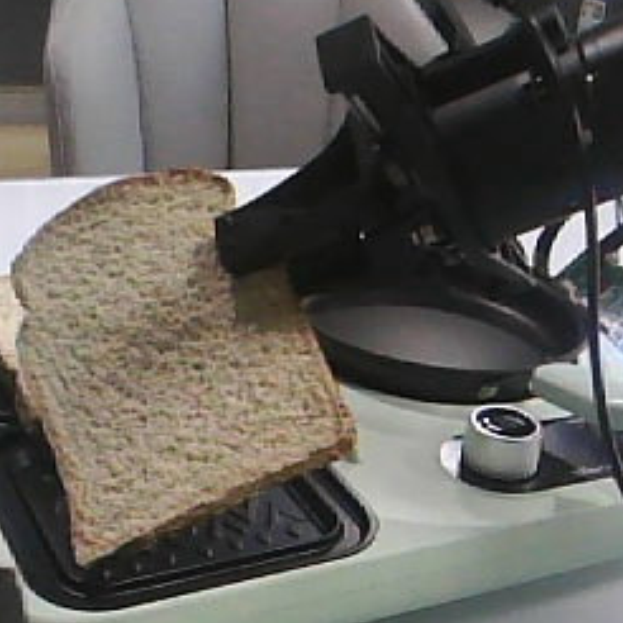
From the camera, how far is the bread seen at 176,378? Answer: About 43.5 cm.
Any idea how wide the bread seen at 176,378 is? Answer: About 10.1 cm.
